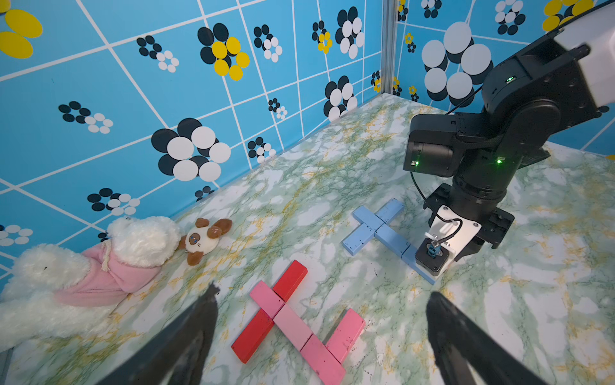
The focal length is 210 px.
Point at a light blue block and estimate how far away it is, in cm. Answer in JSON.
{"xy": [362, 235], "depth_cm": 42.1}
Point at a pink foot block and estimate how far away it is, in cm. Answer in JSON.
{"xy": [349, 329], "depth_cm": 31.6}
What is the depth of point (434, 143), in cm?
25.6
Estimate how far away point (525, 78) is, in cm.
18.7
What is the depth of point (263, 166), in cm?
64.7
